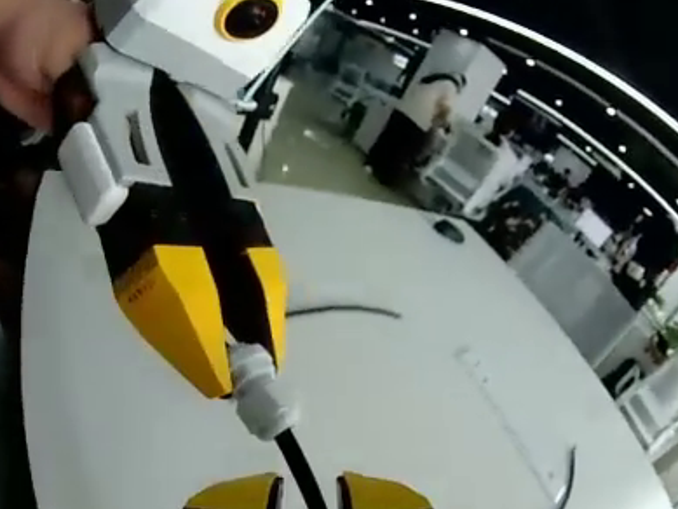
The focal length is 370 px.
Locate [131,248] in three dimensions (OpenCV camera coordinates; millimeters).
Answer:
(-59, -3, 94)

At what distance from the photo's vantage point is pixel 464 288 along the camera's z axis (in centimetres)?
77.2

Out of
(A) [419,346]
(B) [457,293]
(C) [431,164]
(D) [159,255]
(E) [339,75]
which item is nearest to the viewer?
(D) [159,255]

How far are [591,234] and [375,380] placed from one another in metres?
3.44

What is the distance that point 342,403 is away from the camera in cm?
37.1

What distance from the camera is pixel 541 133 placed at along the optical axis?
299.5cm

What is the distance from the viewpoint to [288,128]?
378.8 centimetres

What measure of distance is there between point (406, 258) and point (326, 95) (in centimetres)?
452.0

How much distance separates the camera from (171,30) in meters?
0.10

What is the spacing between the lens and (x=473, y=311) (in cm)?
71.1

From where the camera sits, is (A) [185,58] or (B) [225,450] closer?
(A) [185,58]

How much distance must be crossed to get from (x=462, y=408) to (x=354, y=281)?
0.826 ft

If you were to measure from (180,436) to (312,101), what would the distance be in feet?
16.72

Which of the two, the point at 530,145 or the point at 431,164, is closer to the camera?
the point at 431,164

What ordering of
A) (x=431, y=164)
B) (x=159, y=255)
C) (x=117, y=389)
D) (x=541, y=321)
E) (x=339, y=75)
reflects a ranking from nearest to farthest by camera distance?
(x=159, y=255), (x=117, y=389), (x=541, y=321), (x=431, y=164), (x=339, y=75)

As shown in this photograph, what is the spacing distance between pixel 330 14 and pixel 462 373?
5.41 metres

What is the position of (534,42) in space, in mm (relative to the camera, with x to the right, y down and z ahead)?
(2489, -2689, 3582)

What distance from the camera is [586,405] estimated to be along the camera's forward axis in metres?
0.67

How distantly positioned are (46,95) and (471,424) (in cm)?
54.1

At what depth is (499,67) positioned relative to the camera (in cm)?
455.2

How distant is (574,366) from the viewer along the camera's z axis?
31.27 inches

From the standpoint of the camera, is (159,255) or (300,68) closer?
(159,255)

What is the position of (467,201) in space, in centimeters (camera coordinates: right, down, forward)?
(96.1, -40.8, 261.7)
